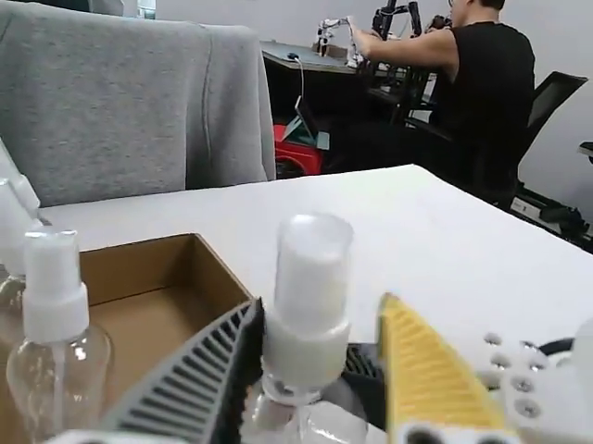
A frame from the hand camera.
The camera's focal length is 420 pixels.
the dark desk at pixel column 320, row 63 range from camera (feet)	7
farther of pixel column 41, row 359 and the black office chair at pixel column 556, row 103	black office chair at pixel column 556, row 103
depth reading for pixel column 531, row 246 (feet)	2
pixel column 297, row 149 distance from lens (feet)	6
pixel column 111, row 253 vs pixel column 360, row 76 closest	pixel column 111, row 253
pixel column 504, row 203 distance to camera (feet)	6
distance camera to pixel column 211, row 317 (feet)	1
